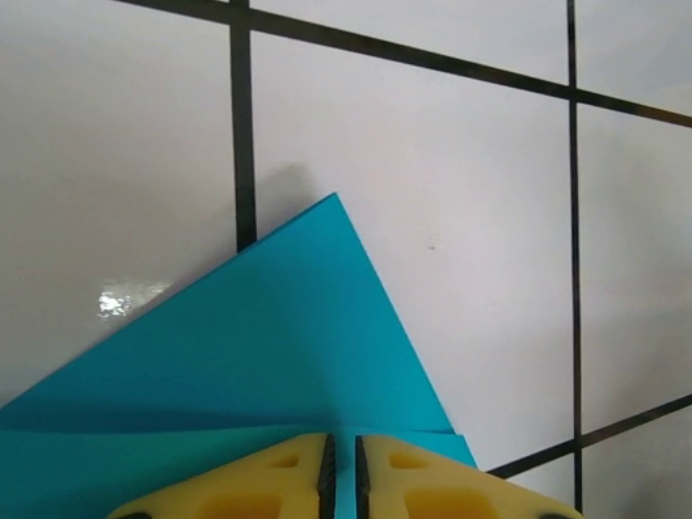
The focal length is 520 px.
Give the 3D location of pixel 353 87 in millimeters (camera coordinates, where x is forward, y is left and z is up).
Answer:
(106, -1, 35)

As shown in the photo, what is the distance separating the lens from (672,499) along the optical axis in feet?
0.592

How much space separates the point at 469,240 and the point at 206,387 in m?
0.071

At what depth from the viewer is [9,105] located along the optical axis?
7.3 cm

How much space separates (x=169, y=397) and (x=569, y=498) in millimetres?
123

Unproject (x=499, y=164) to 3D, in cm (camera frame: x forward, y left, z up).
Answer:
(13.1, -3.8, 2.4)

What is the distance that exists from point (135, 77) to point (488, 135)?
82 millimetres

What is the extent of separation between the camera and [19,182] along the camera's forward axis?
7.4 centimetres

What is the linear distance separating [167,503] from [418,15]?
0.351 feet

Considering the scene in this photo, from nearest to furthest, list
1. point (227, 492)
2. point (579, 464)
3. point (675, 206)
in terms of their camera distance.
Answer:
point (227, 492), point (579, 464), point (675, 206)

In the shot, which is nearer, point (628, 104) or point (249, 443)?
point (249, 443)

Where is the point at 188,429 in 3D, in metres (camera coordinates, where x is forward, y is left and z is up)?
(0.081, 0.025, -0.027)

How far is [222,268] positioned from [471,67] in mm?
79

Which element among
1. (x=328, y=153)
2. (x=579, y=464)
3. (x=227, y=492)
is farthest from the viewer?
(x=579, y=464)

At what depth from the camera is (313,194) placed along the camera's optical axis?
0.101m

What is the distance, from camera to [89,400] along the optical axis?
0.250 ft

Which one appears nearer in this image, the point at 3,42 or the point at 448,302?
the point at 3,42

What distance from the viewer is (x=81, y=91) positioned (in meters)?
0.078

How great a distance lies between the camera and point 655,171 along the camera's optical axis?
0.568 ft

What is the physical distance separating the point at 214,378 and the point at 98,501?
2.4 centimetres

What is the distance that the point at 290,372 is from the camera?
9.3 centimetres

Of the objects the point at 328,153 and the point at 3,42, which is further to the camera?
the point at 328,153

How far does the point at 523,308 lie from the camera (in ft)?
0.445
